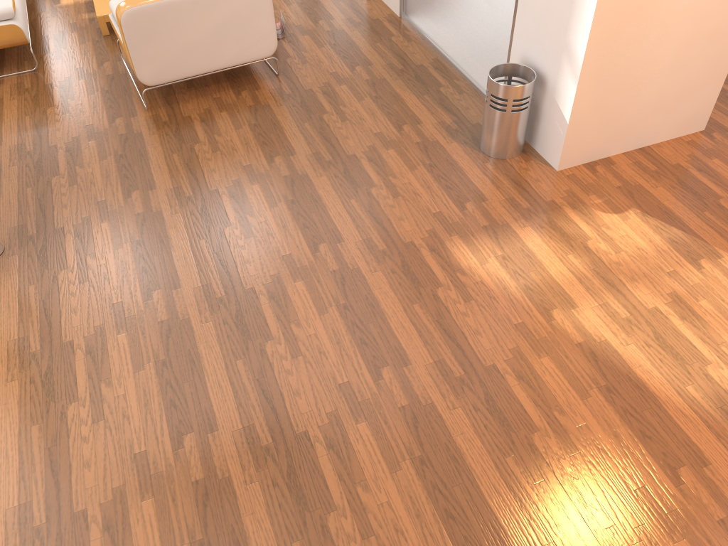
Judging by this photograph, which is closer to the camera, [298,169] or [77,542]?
[77,542]

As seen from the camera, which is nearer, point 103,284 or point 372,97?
point 103,284

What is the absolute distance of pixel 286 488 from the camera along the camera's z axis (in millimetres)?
2213

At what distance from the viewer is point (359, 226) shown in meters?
3.17

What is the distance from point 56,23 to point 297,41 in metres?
1.97

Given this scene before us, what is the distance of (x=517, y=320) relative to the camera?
271cm

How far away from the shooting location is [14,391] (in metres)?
2.53

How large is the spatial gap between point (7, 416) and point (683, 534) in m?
2.48

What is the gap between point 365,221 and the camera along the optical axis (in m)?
3.20

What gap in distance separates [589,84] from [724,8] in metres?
0.75

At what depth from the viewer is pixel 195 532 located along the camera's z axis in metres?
2.11

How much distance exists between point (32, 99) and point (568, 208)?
345 centimetres

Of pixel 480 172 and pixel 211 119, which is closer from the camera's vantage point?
pixel 480 172

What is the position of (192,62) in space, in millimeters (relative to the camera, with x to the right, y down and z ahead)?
(-1059, -1300, 3888)

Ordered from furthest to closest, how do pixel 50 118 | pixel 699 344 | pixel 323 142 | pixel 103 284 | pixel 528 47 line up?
pixel 50 118
pixel 323 142
pixel 528 47
pixel 103 284
pixel 699 344

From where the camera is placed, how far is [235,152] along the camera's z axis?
3.65 meters

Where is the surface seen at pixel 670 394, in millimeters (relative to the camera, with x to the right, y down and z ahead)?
(1183, 468, 2436)

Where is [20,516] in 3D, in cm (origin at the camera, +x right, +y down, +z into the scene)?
(-118, 84, 217)

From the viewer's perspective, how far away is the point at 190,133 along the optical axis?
150 inches

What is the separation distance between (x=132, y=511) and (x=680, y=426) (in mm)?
1993

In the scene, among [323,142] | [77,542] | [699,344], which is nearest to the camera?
[77,542]

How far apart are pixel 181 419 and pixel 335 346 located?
67 cm

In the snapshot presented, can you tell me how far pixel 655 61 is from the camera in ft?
10.4
